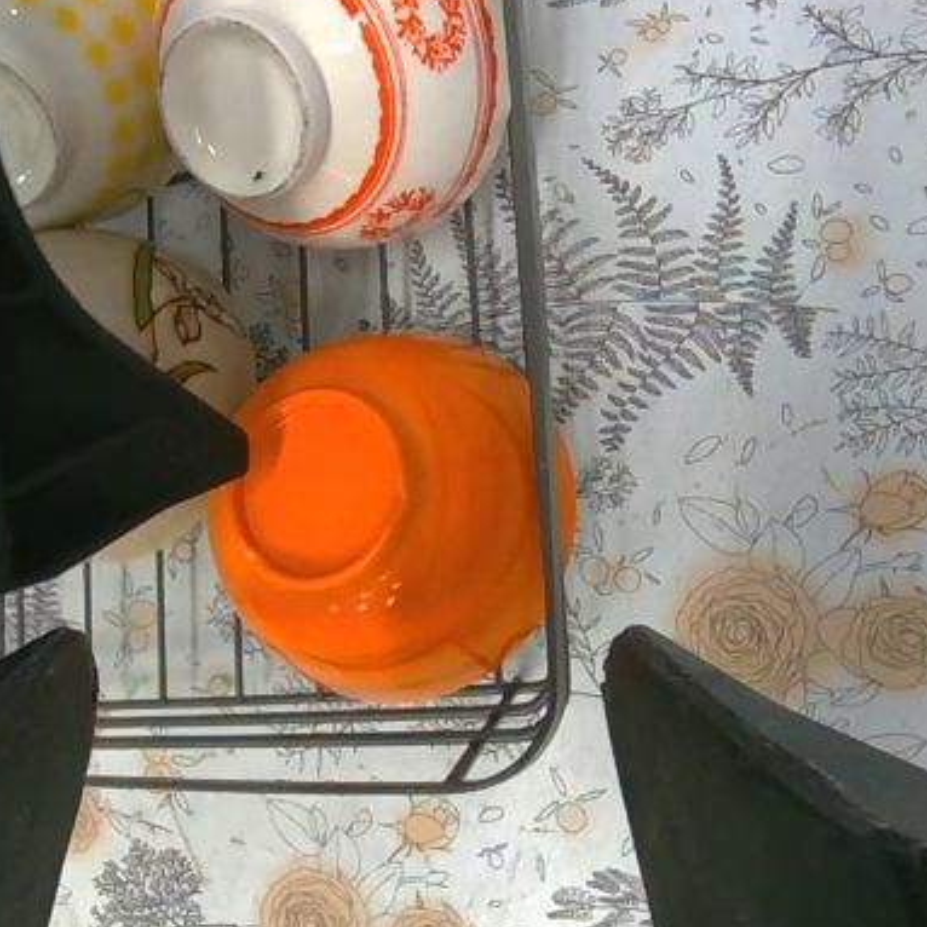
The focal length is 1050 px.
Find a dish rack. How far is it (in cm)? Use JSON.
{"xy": [219, 727], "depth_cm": 37.8}
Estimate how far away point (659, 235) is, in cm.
33.6
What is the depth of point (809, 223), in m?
0.318
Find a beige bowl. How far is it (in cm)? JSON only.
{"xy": [148, 294], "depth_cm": 32.6}
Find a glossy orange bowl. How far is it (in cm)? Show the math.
Position in the image: (376, 536)
Opposite edges: (361, 338), (386, 700)
Size in pixels = sqrt((386 - 361)^2 + (700 - 338)^2) = 363 px
Real size ≈ 10.3 cm
Distance = focal length * real size / size in pixels = 1050 * 10.3 / 363 = 29.8 cm
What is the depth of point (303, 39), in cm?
26.8
